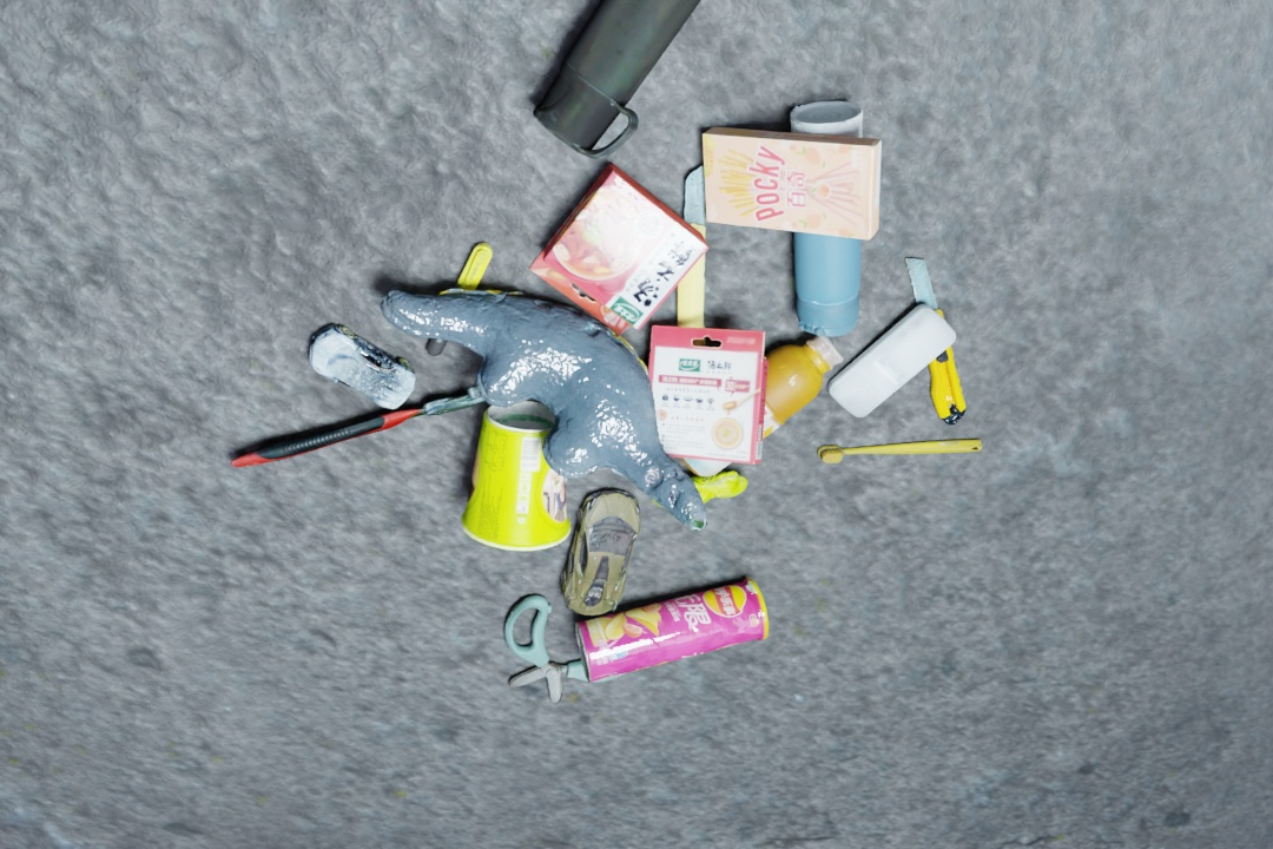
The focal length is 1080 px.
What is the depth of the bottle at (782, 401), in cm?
109.4
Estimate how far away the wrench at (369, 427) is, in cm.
104.8
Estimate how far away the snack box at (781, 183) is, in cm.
95.0
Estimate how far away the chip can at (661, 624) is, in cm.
122.4
